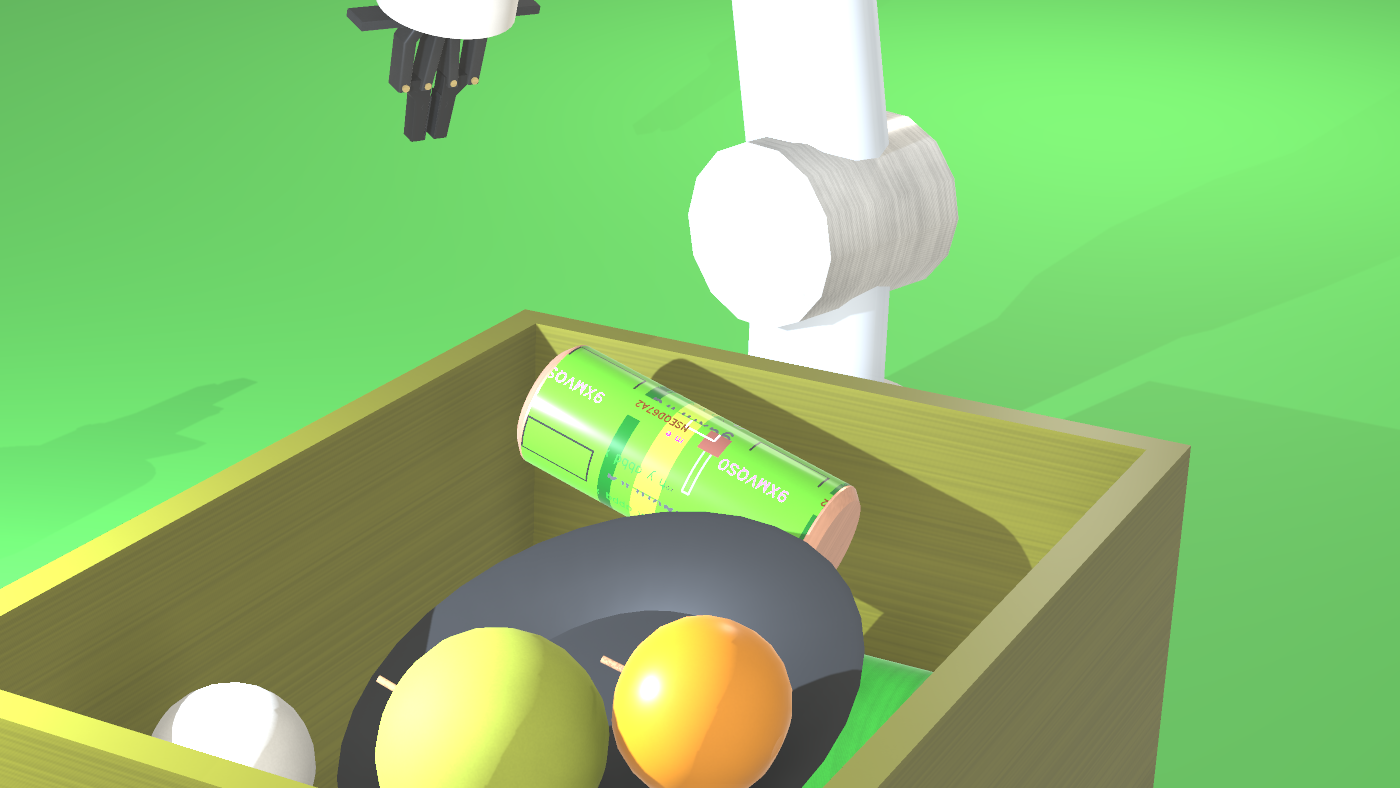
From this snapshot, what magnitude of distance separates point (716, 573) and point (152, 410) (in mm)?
605

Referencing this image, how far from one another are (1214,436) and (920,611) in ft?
1.528

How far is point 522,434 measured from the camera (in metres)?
1.002

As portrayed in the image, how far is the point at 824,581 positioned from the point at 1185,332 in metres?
0.782

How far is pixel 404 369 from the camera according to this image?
1510mm

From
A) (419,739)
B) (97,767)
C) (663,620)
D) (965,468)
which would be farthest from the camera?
(965,468)

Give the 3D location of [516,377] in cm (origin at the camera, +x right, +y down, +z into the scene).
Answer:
(-7.9, -0.7, 107.7)

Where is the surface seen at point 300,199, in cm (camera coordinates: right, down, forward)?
(-29.1, -14.2, 183.2)

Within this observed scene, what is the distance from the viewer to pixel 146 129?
1998mm

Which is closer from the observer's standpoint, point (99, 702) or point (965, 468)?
point (99, 702)

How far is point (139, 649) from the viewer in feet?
2.863

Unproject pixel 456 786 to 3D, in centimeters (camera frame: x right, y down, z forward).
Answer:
(-7.7, 12.4, 79.5)

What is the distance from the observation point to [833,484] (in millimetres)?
973

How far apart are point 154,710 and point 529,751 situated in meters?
0.166

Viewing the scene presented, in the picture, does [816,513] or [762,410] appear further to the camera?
[762,410]

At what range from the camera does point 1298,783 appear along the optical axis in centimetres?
107.5

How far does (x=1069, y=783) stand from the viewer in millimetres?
909

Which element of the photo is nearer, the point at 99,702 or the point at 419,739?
the point at 419,739

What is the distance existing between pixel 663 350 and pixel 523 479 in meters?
0.093

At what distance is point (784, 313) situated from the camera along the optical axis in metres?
1.306

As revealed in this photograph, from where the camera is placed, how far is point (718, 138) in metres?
2.030

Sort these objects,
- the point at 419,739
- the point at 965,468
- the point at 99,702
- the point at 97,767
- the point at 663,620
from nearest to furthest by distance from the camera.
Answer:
1. the point at 97,767
2. the point at 419,739
3. the point at 99,702
4. the point at 663,620
5. the point at 965,468

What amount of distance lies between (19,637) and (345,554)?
18.7 centimetres
